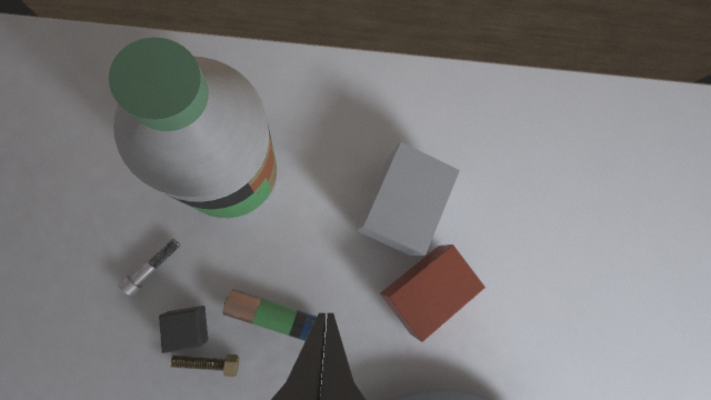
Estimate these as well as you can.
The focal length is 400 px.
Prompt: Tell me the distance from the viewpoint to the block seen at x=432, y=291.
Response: approximately 27.5 cm

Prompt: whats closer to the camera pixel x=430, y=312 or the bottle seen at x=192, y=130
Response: the bottle seen at x=192, y=130

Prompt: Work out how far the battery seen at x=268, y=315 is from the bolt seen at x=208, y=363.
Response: approximately 5.1 cm

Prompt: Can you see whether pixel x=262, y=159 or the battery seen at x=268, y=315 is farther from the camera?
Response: the battery seen at x=268, y=315

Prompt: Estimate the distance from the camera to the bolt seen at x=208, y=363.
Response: approximately 26.8 cm

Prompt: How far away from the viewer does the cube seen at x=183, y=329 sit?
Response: approximately 25.5 cm

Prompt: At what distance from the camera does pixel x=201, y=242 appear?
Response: approximately 28.7 cm

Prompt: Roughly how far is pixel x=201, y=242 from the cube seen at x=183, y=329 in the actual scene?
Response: approximately 6.1 cm

